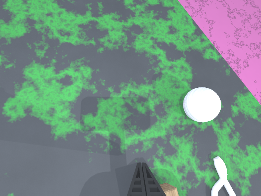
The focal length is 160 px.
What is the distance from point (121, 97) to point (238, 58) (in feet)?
4.076

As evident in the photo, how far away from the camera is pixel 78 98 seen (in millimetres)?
181

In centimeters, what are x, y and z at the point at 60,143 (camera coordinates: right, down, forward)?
(-7.1, 4.6, 16.4)

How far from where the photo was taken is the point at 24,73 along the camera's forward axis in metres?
0.177

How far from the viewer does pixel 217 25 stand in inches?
46.87

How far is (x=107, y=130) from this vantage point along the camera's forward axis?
0.177 metres

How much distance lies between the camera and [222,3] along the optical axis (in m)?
1.273

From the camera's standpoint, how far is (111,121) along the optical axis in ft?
0.594

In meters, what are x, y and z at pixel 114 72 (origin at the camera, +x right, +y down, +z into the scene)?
(-0.019, -0.032, 0.199)

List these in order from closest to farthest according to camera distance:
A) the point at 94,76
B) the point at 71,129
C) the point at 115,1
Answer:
the point at 71,129 < the point at 94,76 < the point at 115,1

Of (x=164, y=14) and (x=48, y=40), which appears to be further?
(x=164, y=14)

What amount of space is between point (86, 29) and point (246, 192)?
273 millimetres

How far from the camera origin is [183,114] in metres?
0.201

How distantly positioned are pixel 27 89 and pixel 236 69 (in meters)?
1.258

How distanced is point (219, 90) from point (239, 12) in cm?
144.9

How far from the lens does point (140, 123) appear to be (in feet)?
0.614

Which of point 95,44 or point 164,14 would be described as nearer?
point 95,44

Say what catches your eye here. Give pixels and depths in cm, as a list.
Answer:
- ball (202,104): 16.9 cm
